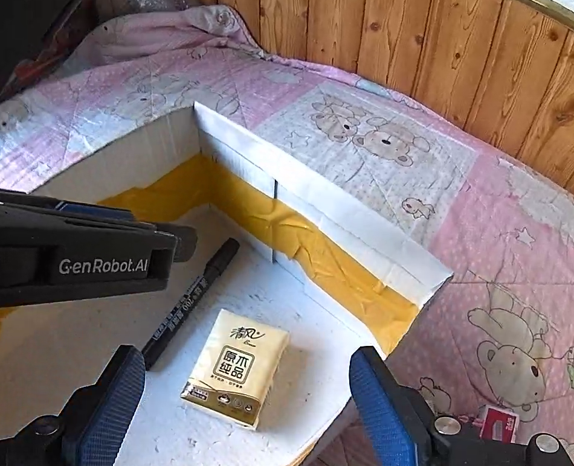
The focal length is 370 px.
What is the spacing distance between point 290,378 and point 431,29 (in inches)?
15.80

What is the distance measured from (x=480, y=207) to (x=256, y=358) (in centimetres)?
28.2

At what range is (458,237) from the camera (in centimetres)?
33.0

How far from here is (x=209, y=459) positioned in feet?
0.661

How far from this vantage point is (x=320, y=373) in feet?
0.794

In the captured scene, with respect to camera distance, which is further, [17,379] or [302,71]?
[302,71]

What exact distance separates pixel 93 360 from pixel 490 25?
0.516 metres

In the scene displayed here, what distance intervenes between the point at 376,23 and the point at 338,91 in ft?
0.372

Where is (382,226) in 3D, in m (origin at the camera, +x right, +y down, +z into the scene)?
(0.050, -0.004, 0.191)

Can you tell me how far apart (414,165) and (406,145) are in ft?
0.112

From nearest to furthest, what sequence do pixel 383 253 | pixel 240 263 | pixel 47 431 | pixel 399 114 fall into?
pixel 47 431 → pixel 383 253 → pixel 240 263 → pixel 399 114

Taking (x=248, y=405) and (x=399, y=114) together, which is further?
(x=399, y=114)

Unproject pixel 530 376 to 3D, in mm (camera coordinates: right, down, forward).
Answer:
(205, 112, 238)

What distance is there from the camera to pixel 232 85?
0.484 m

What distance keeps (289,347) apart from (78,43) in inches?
25.98

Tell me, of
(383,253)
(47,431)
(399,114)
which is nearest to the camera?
(47,431)

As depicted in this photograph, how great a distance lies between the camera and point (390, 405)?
0.284 feet

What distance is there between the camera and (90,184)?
0.705 ft

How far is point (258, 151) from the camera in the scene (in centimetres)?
22.6

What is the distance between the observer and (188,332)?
0.852 feet

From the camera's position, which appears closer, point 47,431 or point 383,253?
point 47,431

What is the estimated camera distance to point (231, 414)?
0.206m

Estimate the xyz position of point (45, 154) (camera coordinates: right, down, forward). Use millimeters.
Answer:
(-296, -103, 380)
